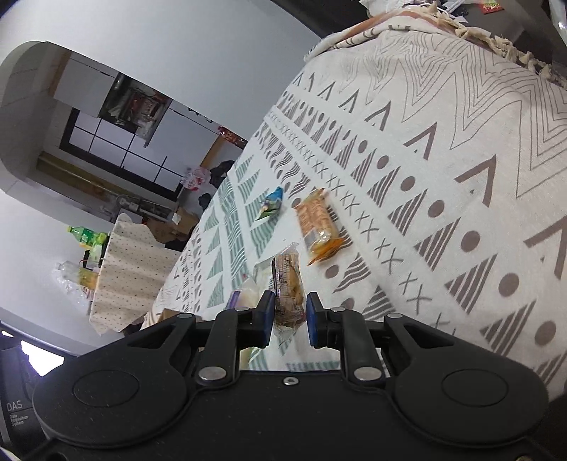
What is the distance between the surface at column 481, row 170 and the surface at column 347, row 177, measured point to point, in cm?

around 17.3 centimeters

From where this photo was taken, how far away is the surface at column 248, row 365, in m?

around 0.329 meters

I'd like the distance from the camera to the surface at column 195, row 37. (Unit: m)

around 1.072 meters

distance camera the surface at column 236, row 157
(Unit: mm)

around 2091 millimeters

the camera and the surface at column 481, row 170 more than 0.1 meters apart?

yes

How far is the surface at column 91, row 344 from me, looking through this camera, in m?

around 1.359 meters

